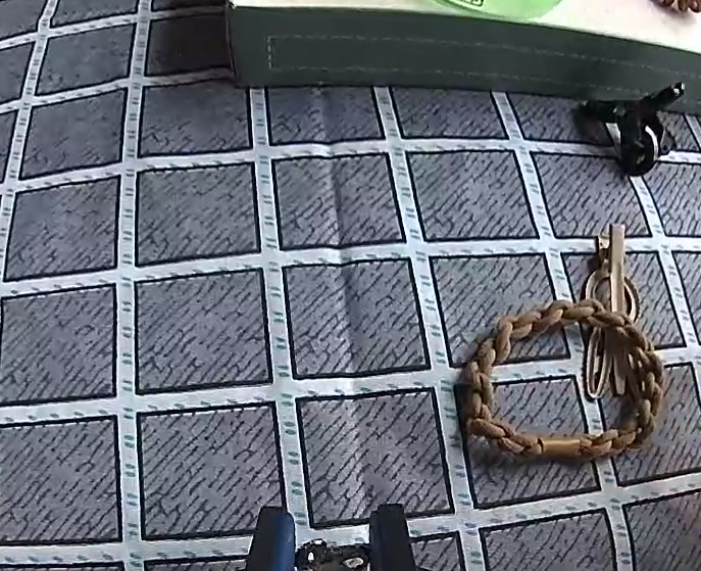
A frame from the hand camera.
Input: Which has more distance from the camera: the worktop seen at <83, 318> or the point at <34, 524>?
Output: the worktop seen at <83, 318>
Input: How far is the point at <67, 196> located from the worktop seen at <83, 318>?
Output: roughly 44 mm
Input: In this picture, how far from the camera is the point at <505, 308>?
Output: roughly 181 mm
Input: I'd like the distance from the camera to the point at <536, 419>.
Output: roughly 166 mm
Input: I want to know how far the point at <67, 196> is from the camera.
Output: roughly 187 mm
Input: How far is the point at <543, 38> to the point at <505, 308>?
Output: roughly 93 mm
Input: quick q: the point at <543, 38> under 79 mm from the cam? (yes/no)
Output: no
